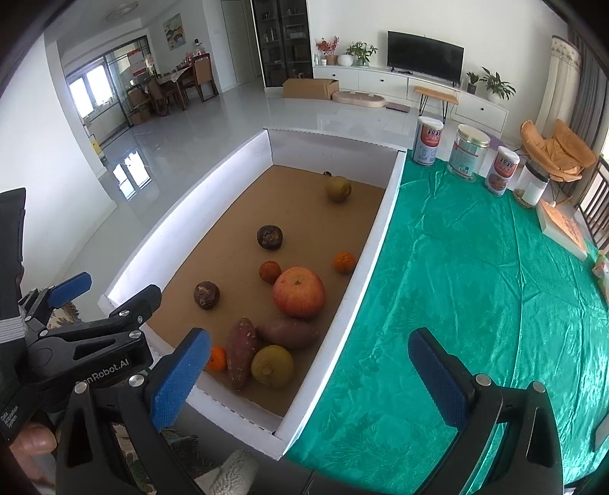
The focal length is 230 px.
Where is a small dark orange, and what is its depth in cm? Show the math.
Location: (269, 271)
Endpoints: (263, 281), (276, 262)
Size in pixels = sqrt((276 - 263)**2 + (281 - 262)**2) = 23 px
Real size ~ 3.4 cm
Depth = focal length * real size / size in pixels = 230 * 3.4 / 23 = 34.0 cm
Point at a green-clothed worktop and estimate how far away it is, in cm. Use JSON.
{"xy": [476, 286], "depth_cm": 31.1}
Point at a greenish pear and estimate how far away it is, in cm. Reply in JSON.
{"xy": [272, 366], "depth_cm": 23.4}
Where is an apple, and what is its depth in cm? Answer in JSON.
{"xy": [299, 291], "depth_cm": 27.5}
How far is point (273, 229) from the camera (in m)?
0.37
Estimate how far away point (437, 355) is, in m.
0.08
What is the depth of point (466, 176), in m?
0.46
